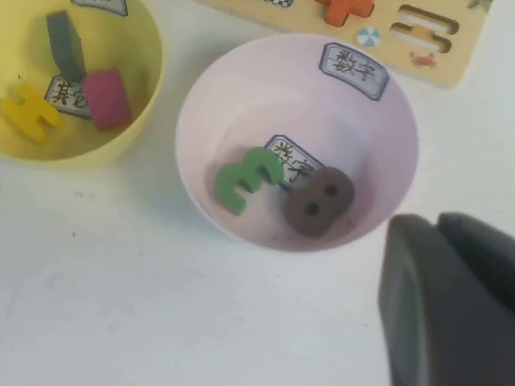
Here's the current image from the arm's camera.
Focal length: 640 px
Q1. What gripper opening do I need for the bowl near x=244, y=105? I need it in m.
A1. 0.119

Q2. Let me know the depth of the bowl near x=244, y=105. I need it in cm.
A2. 36.5

